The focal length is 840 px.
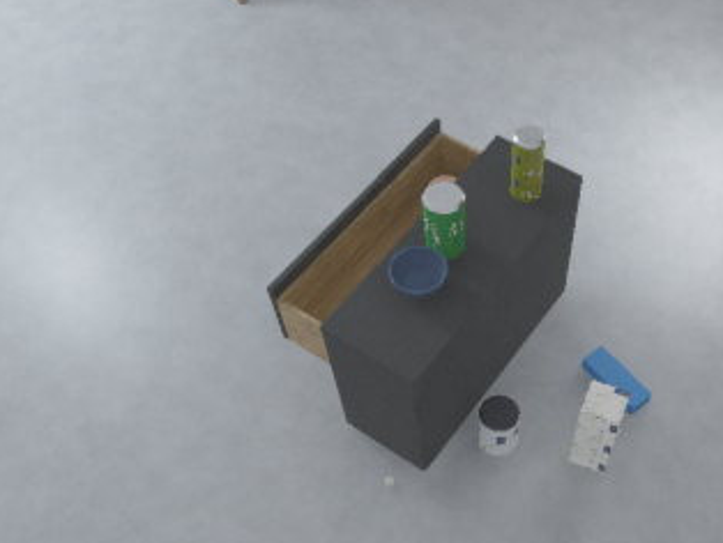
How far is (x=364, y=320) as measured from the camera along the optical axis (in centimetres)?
134.3

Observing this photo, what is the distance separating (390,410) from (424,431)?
0.229 ft

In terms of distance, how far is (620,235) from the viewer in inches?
71.39

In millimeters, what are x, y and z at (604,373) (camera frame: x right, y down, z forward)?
(470, 196, 1574)

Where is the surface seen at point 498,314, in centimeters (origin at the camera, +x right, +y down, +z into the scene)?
(23.8, 7.3, 144.5)

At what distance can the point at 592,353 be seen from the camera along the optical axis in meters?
1.60

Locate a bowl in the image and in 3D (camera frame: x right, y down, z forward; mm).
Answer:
[417, 270], at (93, -1, 1388)

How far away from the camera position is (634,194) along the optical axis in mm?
1881

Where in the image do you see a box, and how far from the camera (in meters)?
(597, 426), 1.360 meters

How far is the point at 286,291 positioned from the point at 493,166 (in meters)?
0.43

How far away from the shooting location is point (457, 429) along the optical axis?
1566 mm

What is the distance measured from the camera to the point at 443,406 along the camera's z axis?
4.696ft

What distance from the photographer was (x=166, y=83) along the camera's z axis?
7.397ft

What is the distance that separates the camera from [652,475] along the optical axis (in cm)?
146.6

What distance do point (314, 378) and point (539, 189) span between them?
58.3cm

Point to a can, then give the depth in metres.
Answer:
(528,162), 1.377 metres

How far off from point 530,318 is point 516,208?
27.3 centimetres
